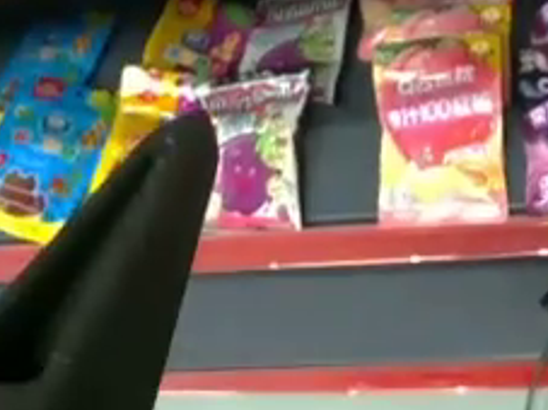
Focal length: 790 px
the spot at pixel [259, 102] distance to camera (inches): 30
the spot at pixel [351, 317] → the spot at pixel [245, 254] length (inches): 13
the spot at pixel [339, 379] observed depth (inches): 42
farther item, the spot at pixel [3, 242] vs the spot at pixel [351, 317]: spot at pixel [351, 317]
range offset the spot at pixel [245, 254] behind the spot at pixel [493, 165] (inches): 5
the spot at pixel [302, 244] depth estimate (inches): 28
